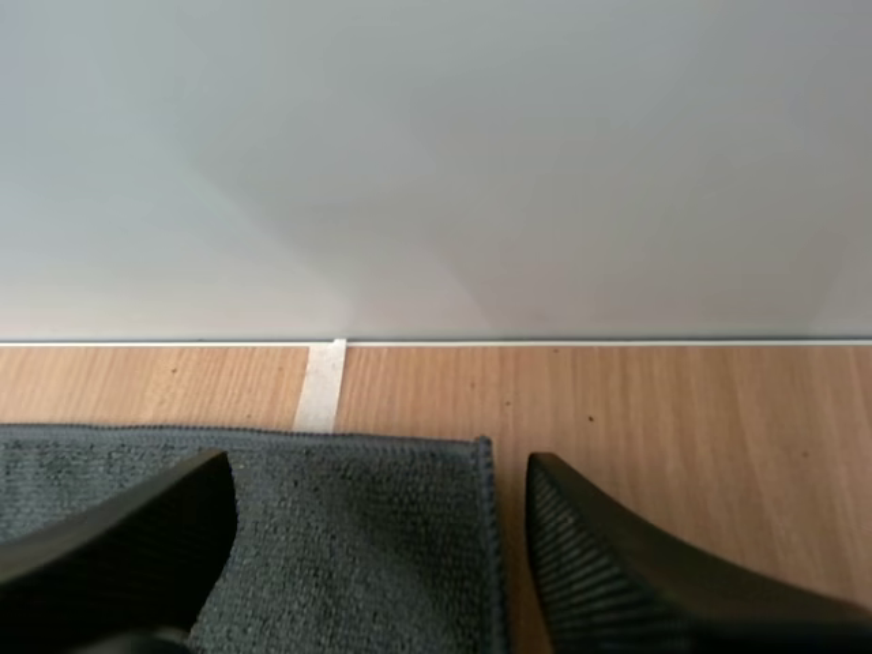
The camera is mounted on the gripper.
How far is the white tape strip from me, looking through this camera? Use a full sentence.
The white tape strip is at a depth of 14.4 centimetres.
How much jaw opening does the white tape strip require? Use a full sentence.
Width-wise, the white tape strip comes in at 1.0 centimetres.
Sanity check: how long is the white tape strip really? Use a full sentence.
Along its longest axis, the white tape strip measures 2.5 centimetres.
